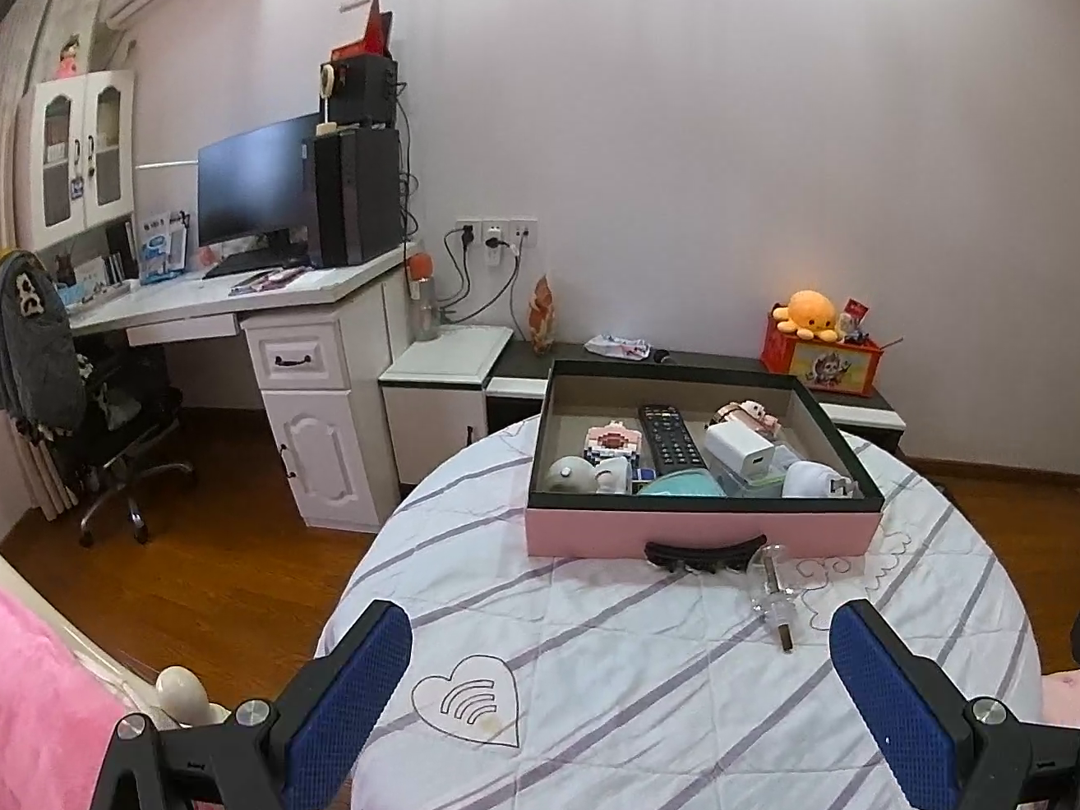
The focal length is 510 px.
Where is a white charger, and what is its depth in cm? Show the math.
Position in the image: (731, 441)
Endpoints: (708, 427), (768, 468)
Apparent span = √((768 − 708)² + (468 − 427)²) = 73 px
Physical span ≈ 6.2 cm
Distance = focal length × physical span / apparent span = 510 × 6.2 / 73 = 43.3 cm
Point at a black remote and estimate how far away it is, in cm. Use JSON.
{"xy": [671, 445], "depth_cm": 48.3}
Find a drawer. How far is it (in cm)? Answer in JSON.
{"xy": [292, 356], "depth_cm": 103.6}
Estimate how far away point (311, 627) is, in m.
1.065
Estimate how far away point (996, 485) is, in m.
1.810
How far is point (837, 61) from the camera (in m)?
1.059
